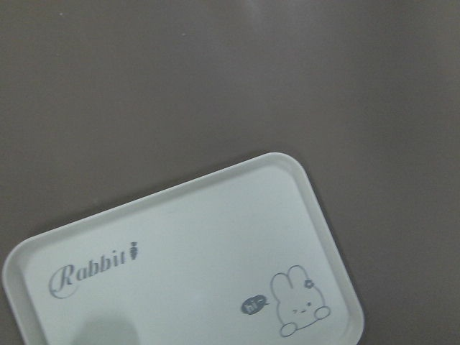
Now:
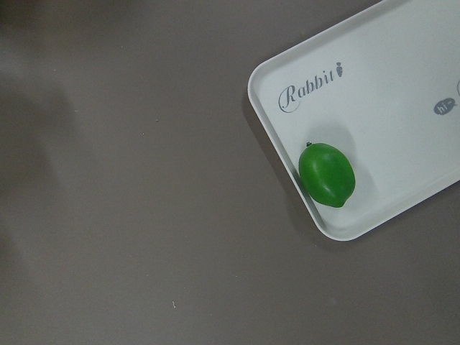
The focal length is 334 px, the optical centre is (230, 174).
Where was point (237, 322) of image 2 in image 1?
out of view
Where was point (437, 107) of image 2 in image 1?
[245, 305]
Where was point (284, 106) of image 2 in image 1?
[56, 290]
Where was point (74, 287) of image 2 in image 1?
out of view
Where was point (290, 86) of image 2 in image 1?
[68, 266]
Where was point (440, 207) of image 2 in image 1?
out of view
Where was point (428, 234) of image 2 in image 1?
out of view
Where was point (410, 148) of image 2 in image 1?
out of view
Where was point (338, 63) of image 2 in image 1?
[134, 243]
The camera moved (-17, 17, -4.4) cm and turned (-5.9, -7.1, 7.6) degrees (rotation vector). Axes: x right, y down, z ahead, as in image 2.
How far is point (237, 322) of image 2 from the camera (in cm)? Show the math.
Same point in image 1: out of view, so can't triangulate
Estimated depth ≈ 37.4 cm
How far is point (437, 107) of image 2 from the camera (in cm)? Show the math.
Same point in image 1: (245, 305)
Lens distortion: small
Without the rotation = (245, 305) rotated by (5.9, 7.1, -7.6) degrees = (300, 263)
Shift in y = 263 - 107 = 156 px
Pixels from centre = 263 - 174 = 89 px
Depth = (focal length · move down - pixels from centre · move ahead) / shift = (334 · 17 - 89 · (-4.4)) / 156 = (5678 - (-391.6)) / 156 = 6069.6 / 156 = 38.9 cm
